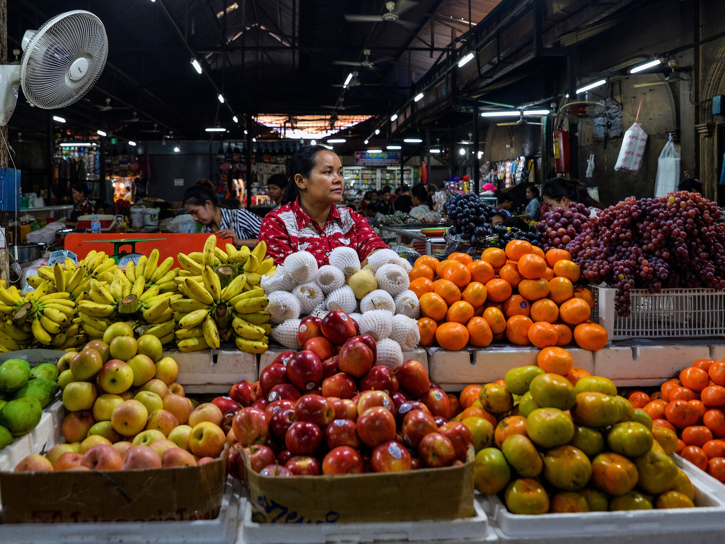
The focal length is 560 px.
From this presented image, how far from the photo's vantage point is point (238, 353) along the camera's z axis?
231cm

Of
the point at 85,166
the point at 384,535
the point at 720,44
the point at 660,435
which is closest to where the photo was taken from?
the point at 384,535

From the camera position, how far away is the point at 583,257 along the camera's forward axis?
2606 mm

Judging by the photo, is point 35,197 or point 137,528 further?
point 35,197

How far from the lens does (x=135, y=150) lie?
72.4 ft

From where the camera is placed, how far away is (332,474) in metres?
1.49

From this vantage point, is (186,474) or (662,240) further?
(662,240)

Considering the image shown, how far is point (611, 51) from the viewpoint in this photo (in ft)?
31.9

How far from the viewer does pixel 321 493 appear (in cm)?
147

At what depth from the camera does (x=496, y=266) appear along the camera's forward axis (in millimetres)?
2697

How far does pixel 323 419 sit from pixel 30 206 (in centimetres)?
1143

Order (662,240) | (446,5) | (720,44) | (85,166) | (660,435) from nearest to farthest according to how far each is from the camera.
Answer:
1. (660,435)
2. (662,240)
3. (720,44)
4. (446,5)
5. (85,166)

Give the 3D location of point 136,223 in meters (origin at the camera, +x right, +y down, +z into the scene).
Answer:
(-3.26, -0.70, 8.09)

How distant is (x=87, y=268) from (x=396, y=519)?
2058 millimetres

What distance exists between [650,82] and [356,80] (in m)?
6.47

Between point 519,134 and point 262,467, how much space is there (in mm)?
15138

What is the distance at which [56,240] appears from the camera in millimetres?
7391

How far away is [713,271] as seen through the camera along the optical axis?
8.05 ft

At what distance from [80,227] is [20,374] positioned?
20.0ft

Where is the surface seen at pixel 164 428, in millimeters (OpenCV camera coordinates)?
(-684, 542, 1940)

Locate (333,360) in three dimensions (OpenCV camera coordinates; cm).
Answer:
(-11, 32, 200)

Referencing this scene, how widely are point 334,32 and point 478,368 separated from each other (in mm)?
15191

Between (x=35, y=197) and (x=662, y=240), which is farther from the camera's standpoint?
(x=35, y=197)
